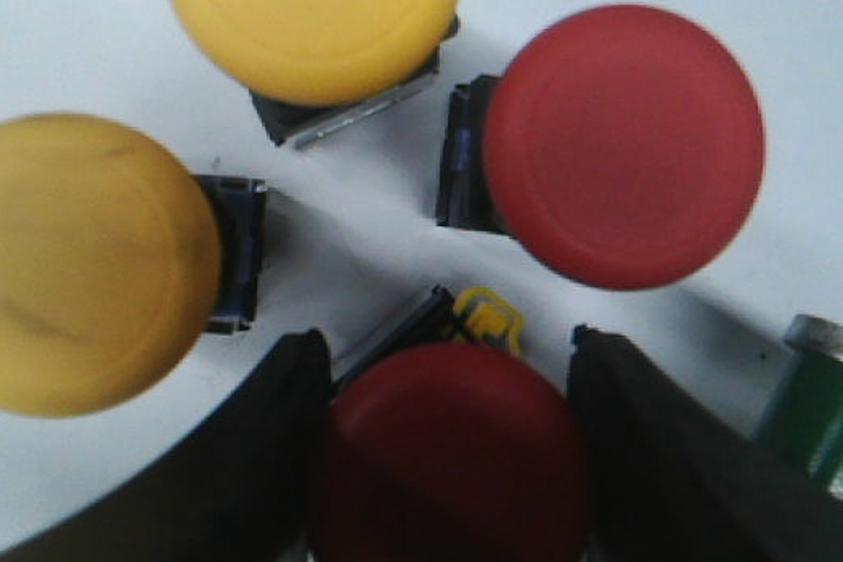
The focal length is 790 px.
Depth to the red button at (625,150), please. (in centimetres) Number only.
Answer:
10.3
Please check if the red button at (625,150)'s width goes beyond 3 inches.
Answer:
No.
